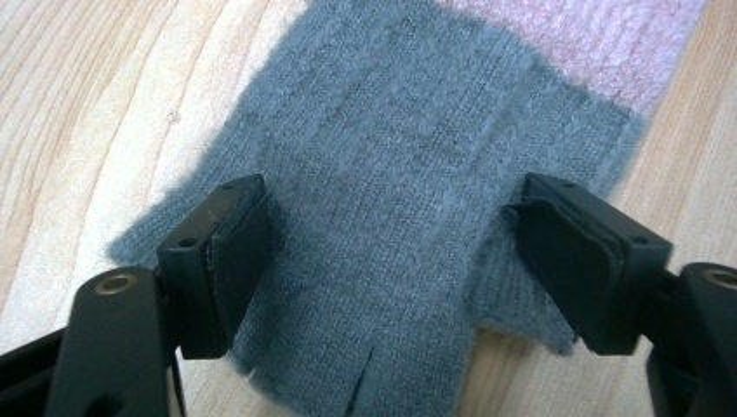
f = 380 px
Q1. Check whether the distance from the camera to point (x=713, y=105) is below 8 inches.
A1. Yes.

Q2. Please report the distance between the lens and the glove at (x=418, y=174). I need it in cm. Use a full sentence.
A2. The distance between the lens and the glove at (x=418, y=174) is 9.8 centimetres.

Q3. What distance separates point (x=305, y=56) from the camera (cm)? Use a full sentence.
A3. Measured from the camera, point (x=305, y=56) is 11.5 centimetres away.

